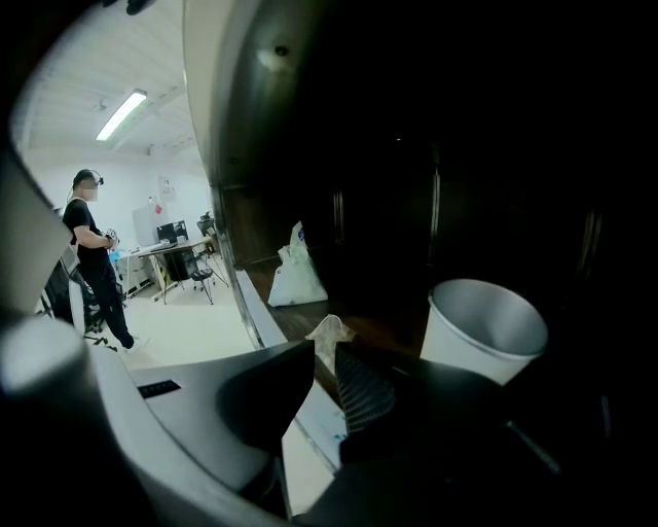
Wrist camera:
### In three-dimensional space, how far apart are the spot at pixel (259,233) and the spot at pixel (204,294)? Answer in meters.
2.00 m

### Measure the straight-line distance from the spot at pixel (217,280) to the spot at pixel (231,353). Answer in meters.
1.56 m

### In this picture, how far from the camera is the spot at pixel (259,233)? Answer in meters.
0.43 m

